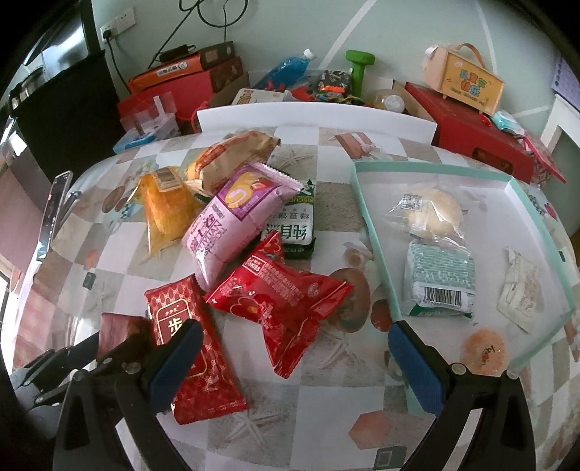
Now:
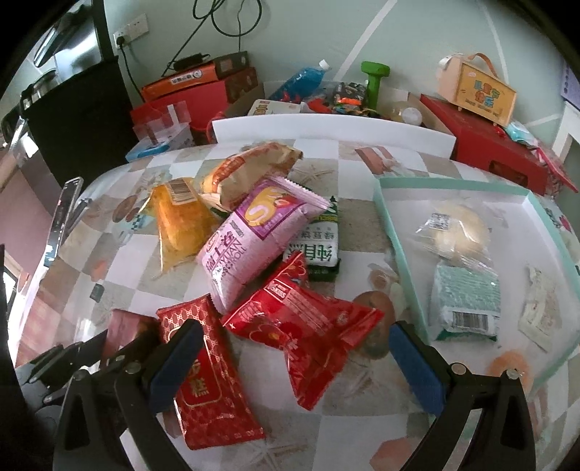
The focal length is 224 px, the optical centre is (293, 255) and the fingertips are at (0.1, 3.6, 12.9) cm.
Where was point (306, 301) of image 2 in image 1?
[278, 273]
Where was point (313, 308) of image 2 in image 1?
[285, 279]
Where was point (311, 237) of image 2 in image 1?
[287, 218]
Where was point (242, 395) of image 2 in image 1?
[225, 367]
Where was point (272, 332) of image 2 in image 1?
[250, 306]
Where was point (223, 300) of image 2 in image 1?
[206, 278]
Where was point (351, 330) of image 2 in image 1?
[323, 302]
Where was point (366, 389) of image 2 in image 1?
[341, 361]
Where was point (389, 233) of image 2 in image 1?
[363, 214]
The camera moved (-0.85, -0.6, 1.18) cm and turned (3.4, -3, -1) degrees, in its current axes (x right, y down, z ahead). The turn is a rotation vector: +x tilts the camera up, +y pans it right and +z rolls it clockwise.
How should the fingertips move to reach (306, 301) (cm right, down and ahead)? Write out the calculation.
Same point in image 1: (278, 273)
Lens distortion: small
With the camera's turn undone = (278, 273) rotated by (-3.4, 3, 1) degrees = (289, 286)
Disparity in x = 289 - 306 = -17 px
Pixels from centre = 289 - 293 = -4 px
Depth = (focal length * move right - pixels from centre * move ahead) / disparity = (224 * (-0.85) - (-4) * 1.18) / (-17) = (-190.4 - (-4.72)) / (-17) = -185.68 / (-17) = 10.9 cm
Right of the camera = (x - centre x) * depth / focal length = (306 - 293) * 10.9 / 224 = 0.6 cm
Down from the camera = (y - centre y) * depth / focal length = (301 - 255) * 10.9 / 224 = 2.2 cm
Offset = (right, down, depth) - fingertips = (0.6, 2.2, 10.9) - (0.1, 3.6, 12.9) = (0.5, -1.4, -2.0) cm
Would closing now pinch that exact spot? no
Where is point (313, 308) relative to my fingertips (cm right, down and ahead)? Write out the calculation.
Same point in image 1: (285, 279)
Lens distortion: small
With the camera's turn undone = (285, 279) rotated by (-3.4, 3, 1) degrees = (296, 292)
Disparity in x = 296 - 313 = -17 px
Pixels from centre = 296 - 293 = 3 px
Depth = (focal length * move right - pixels from centre * move ahead) / disparity = (224 * (-0.85) - 3 * 1.18) / (-17) = (-190.4 - 3.54) / (-17) = -193.94 / (-17) = 11.4 cm
Right of the camera = (x - centre x) * depth / focal length = (313 - 293) * 11.4 / 224 = 1.0 cm
Down from the camera = (y - centre y) * depth / focal length = (308 - 255) * 11.4 / 224 = 2.7 cm
Offset = (right, down, depth) - fingertips = (1.0, 2.7, 11.4) - (0.1, 3.6, 12.9) = (0.9, -0.9, -1.5) cm
Would closing now pinch that exact spot? maybe
